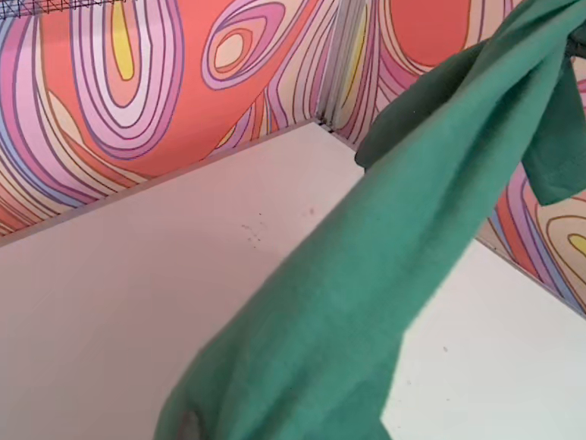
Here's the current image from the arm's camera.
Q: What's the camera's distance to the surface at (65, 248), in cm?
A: 70 centimeters
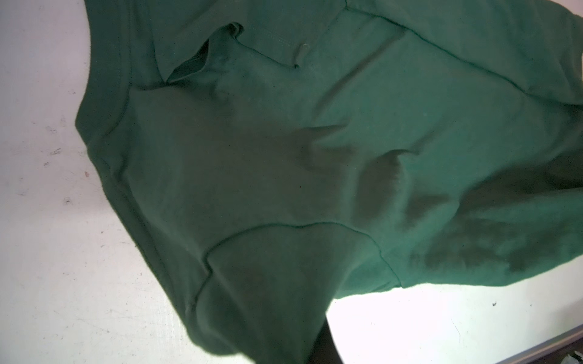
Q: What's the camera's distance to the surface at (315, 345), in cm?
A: 6 centimeters
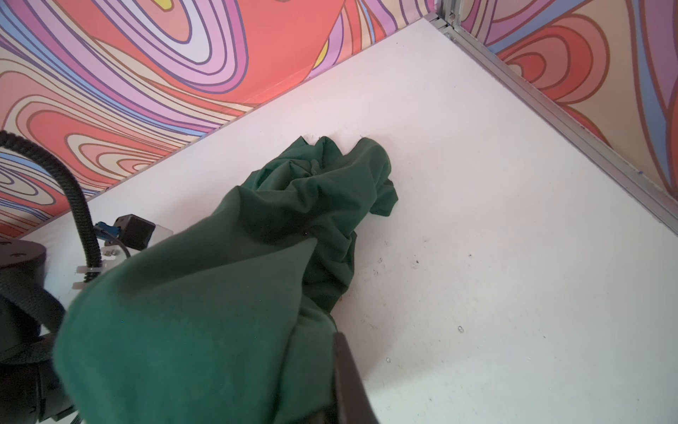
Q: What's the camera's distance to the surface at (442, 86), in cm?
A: 37 centimeters
